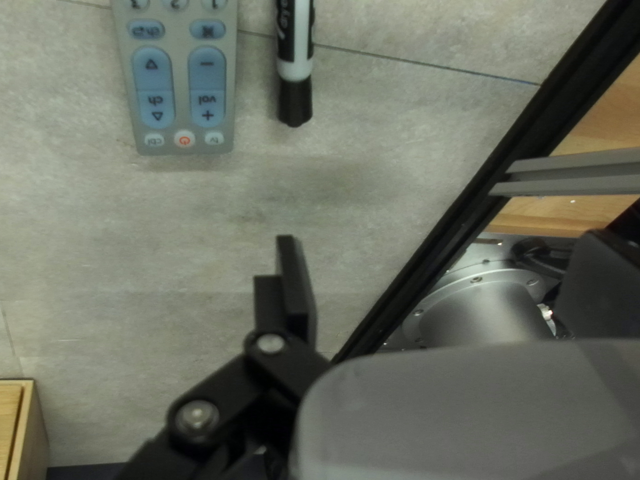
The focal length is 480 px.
Prompt: Claim one: the remote sits left of the black cap located at (295, 90). Claim two: the remote sits right of the black cap located at (295, 90). Which claim is false, the first claim or the second claim?
Response: The second claim.

Prompt: If I exchange the positions of the black cap located at (295, 90) and the remote, which way does the remote travel in this photo, right or left?
Response: Right.

